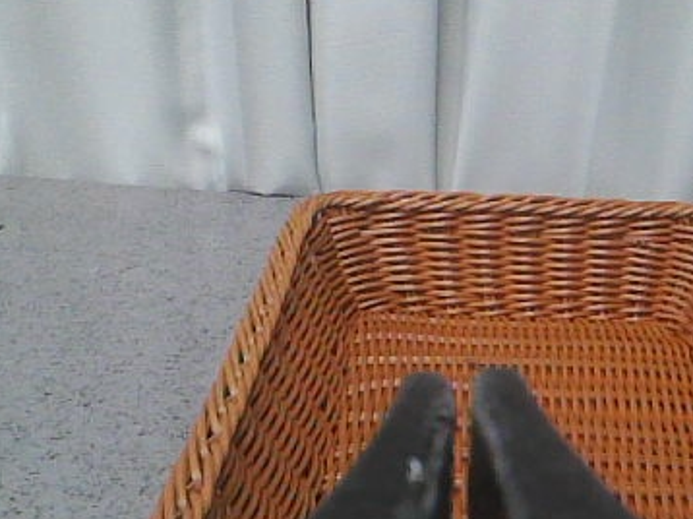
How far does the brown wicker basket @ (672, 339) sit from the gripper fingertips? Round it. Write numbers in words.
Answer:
thirty-nine centimetres
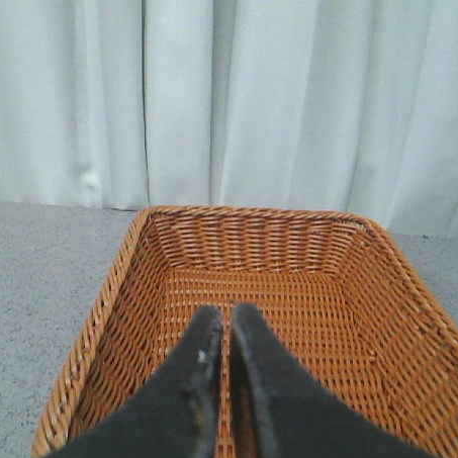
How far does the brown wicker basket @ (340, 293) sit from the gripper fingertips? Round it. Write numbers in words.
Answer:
thirty-seven centimetres
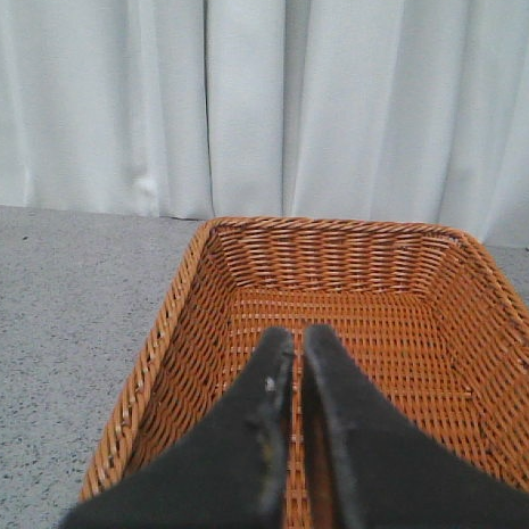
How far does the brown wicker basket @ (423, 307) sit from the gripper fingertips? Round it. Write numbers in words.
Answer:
thirty-eight centimetres
